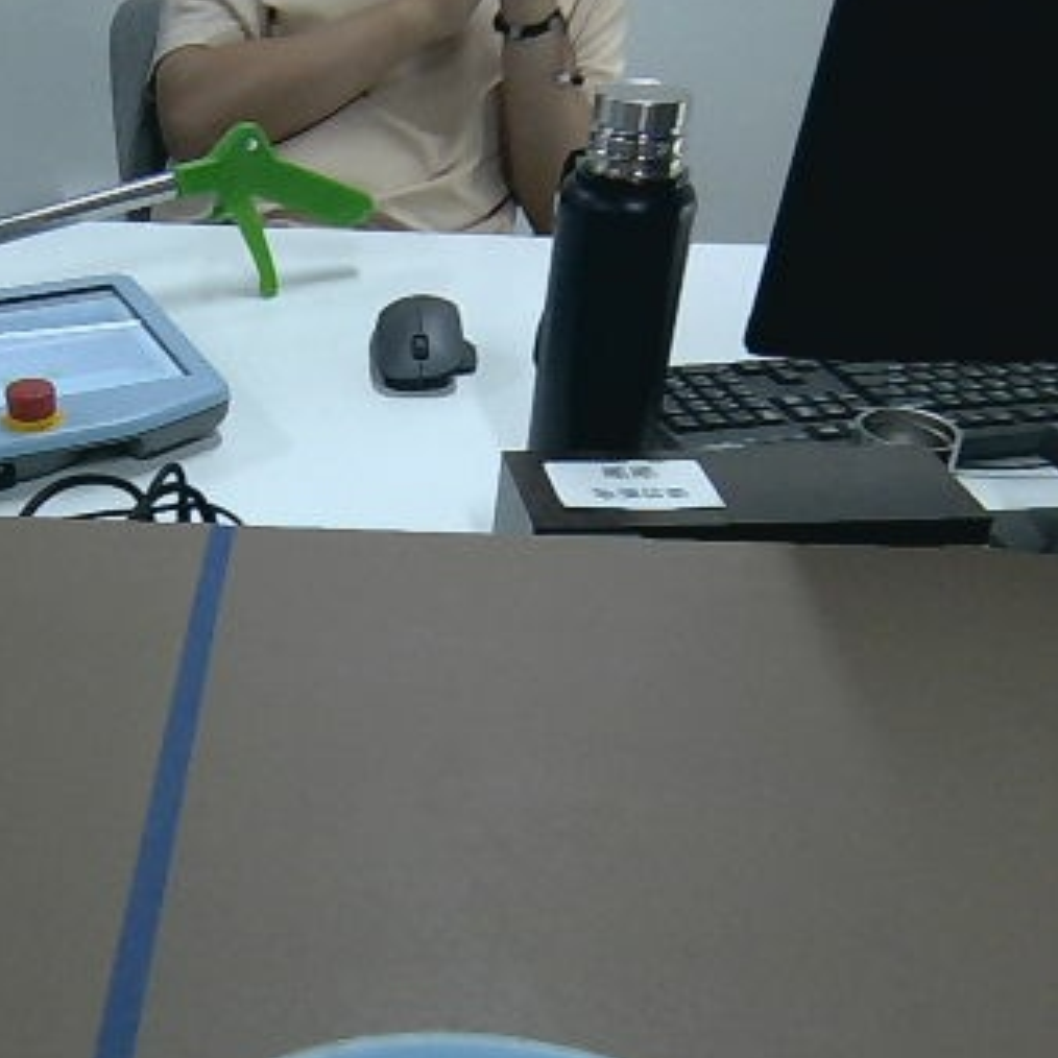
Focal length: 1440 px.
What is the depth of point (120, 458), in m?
0.848
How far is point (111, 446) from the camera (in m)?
0.837
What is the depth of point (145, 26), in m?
1.536
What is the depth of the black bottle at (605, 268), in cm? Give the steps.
Physical size ≈ 6.4 cm
Endpoints: (553, 259), (680, 283)
Size in the image = sqrt((680 - 553)^2 + (283 - 259)^2) = 129 px
Depth = focal length * physical size / size in the image = 1440 * 6.4 / 129 = 71.4 cm
